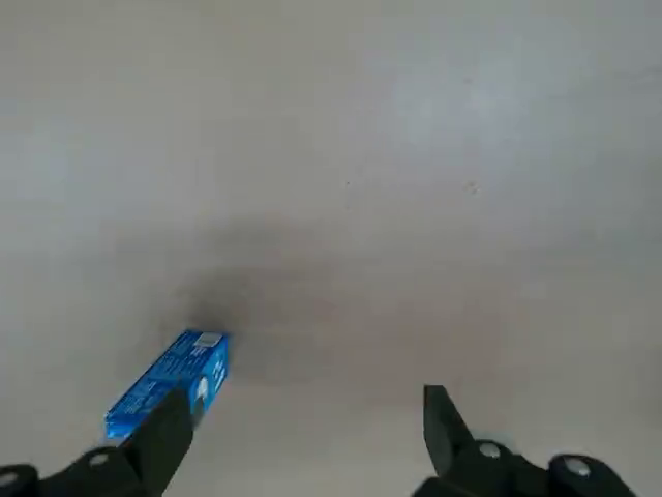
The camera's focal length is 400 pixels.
Find the distance between point <55, 99> and the camera. 43.8 cm
Please tell me the depth of point <229, 204> as seen from the camera. 46.1 cm
What's the distance from my viewpoint to point <527, 363>? 50.0 cm
Is the separation between point <28, 298> and the camera under 80 cm? Yes
Is point <293, 220> at less than 77 cm from the camera? Yes
